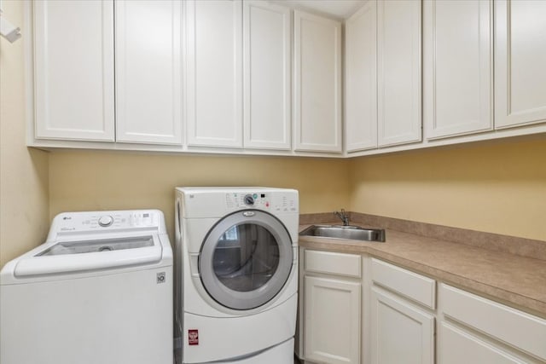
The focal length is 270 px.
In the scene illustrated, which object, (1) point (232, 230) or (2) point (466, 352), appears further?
(1) point (232, 230)

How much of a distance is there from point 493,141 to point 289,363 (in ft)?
5.51

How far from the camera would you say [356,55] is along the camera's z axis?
2.03m

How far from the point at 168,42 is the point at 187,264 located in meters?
1.33

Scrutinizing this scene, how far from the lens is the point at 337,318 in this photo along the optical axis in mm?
1689

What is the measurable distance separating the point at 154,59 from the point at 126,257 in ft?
3.84

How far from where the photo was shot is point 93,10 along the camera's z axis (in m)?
1.50

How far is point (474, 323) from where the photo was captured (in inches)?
41.5

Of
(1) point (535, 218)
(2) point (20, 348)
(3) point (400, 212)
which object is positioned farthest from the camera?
(3) point (400, 212)

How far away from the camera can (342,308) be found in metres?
1.67

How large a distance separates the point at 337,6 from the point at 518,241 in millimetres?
1898

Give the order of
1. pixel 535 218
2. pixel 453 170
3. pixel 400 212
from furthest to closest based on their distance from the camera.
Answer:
pixel 400 212 > pixel 453 170 > pixel 535 218

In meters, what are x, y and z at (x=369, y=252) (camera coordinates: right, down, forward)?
(0.57, 0.42, 1.59)

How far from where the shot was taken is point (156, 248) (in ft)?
4.26

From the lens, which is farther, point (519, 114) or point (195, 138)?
point (195, 138)

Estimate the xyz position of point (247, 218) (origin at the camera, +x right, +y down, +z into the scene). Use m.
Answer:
(-0.14, 0.21, 1.52)

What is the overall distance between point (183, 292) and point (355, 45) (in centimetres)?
206

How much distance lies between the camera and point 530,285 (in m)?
1.01

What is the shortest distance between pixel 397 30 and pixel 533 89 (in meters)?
0.88

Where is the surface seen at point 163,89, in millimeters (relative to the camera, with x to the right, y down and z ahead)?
(-674, -567, 1652)

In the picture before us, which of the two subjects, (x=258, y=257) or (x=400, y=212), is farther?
(x=400, y=212)

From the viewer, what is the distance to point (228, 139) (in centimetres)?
182

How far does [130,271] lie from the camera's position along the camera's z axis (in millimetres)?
1172
